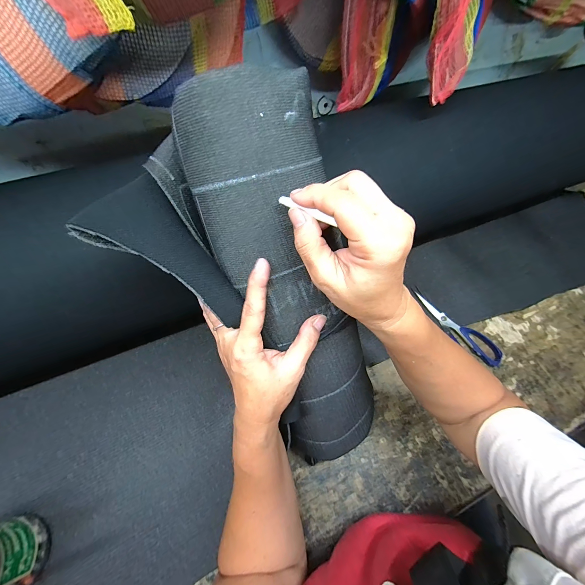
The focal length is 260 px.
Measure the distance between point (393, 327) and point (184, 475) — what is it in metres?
0.353

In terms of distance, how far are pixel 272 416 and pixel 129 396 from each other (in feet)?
0.992

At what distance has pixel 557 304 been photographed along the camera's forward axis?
0.511 m

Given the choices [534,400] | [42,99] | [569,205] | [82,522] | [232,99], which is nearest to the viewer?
[232,99]

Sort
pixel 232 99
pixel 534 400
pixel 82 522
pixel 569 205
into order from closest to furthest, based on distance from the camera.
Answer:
1. pixel 232 99
2. pixel 82 522
3. pixel 534 400
4. pixel 569 205

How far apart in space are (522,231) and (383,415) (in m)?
0.546

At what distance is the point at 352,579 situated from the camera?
0.741 feet

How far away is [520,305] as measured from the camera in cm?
50.1

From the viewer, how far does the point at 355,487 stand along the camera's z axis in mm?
358

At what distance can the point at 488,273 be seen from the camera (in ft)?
1.702

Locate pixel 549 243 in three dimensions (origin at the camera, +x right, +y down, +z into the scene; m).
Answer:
(0.578, -0.111, 0.576)

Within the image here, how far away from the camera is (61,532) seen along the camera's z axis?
0.320 m

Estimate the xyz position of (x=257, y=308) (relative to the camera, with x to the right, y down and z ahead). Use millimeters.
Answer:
(-27, 13, 197)

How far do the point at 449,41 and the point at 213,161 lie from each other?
13.23 inches

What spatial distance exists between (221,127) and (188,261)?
91 millimetres

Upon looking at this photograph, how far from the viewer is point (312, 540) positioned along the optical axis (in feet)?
1.083

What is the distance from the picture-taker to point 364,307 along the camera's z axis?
0.178m

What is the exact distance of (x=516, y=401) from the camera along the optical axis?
258mm

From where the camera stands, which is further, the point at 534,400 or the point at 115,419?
the point at 534,400

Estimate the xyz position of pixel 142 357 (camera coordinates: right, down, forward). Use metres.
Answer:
(-0.249, 0.108, 0.424)

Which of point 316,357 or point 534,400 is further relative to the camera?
point 534,400

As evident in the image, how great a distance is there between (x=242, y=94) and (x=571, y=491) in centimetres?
34.7
